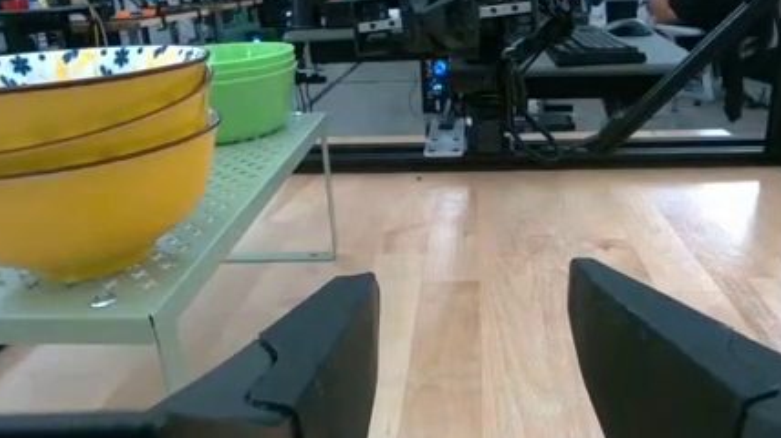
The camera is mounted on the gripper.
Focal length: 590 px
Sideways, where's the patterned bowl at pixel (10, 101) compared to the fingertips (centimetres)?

left 13.3

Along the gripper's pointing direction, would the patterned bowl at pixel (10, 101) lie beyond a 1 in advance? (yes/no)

yes

